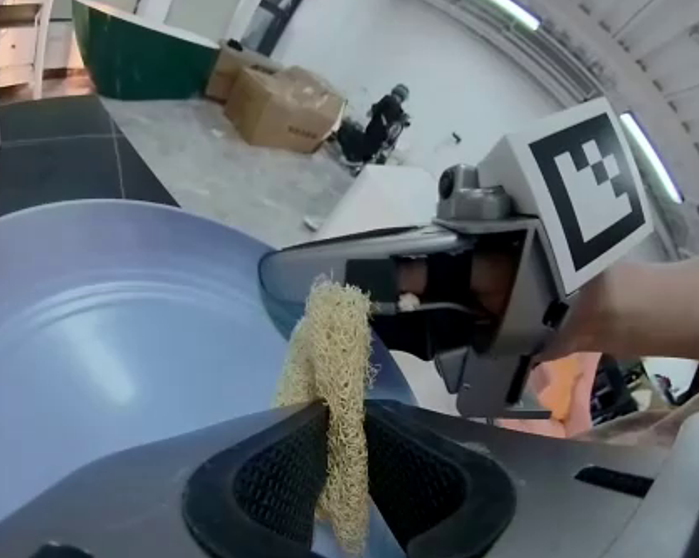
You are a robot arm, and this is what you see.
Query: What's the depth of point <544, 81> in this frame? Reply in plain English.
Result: I'd estimate 7.9 ft.
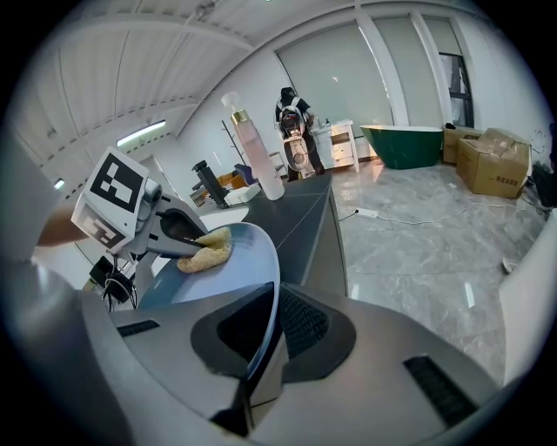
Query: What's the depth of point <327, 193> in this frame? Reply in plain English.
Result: I'd estimate 0.8 ft.
